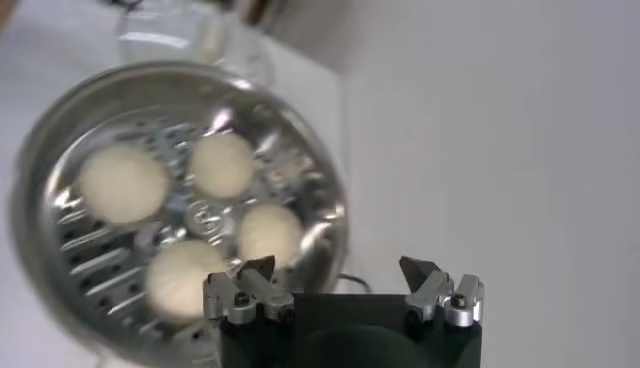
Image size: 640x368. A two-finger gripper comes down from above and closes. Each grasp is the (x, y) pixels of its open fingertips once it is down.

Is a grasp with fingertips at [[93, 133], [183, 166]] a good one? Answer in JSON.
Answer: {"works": false, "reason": "slips"}

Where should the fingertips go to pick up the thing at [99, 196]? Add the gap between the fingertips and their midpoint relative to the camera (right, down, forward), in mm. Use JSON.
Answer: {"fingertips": [[69, 190], [172, 182]], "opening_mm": 86, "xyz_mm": [-191, 0, 313]}

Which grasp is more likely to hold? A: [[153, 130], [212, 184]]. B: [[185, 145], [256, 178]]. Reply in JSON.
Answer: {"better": "B", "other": "finger_hits_object"}

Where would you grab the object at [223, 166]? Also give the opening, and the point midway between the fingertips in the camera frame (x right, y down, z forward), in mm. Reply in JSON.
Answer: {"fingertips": [[185, 145], [252, 189]], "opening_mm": 90, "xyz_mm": [-121, -20, 382]}

